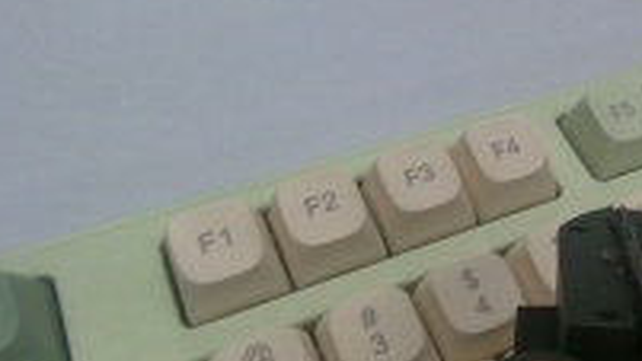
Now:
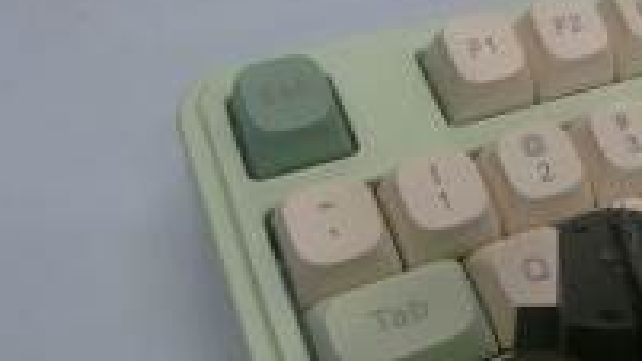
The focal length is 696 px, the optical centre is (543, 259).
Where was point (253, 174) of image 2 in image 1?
out of view
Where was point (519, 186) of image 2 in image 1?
out of view
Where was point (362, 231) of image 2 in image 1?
out of view
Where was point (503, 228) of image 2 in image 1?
out of view
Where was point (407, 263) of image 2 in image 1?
out of view
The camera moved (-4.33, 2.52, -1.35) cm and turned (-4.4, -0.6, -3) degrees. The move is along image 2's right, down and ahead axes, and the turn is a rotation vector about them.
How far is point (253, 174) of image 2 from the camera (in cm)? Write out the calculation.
Match in image 1: out of view, so can't triangulate
Estimated depth ≈ 12.4 cm
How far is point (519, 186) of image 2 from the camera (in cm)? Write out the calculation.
Match in image 1: out of view, so can't triangulate
Estimated depth ≈ 12.1 cm
